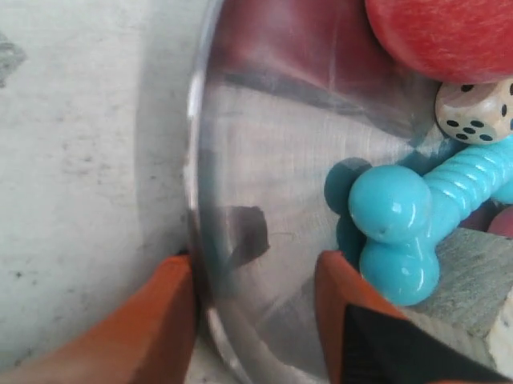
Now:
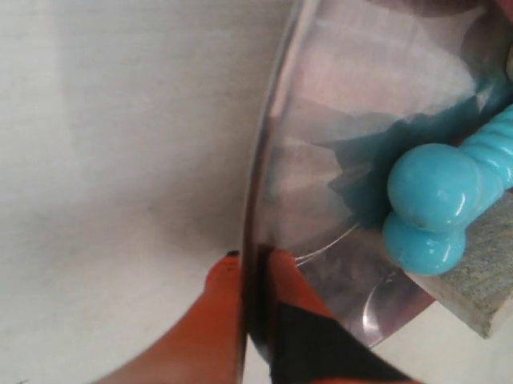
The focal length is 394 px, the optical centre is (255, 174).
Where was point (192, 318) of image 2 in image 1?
on the gripper
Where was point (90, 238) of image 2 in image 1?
out of view
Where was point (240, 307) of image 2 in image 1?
on the gripper
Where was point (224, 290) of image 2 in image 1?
on the gripper
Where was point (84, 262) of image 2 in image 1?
out of view
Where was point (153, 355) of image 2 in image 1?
on the gripper
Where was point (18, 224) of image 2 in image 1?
out of view
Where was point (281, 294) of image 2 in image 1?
on the gripper
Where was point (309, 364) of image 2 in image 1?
on the gripper
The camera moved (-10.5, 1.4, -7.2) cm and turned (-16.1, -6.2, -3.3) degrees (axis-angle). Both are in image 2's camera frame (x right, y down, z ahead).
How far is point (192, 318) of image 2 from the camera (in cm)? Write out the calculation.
Same point in image 1: it moves with the camera, so can't triangulate
Estimated depth ≈ 7.9 cm
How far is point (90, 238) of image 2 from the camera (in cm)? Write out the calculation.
Same point in image 1: out of view, so can't triangulate
Estimated depth ≈ 13.2 cm
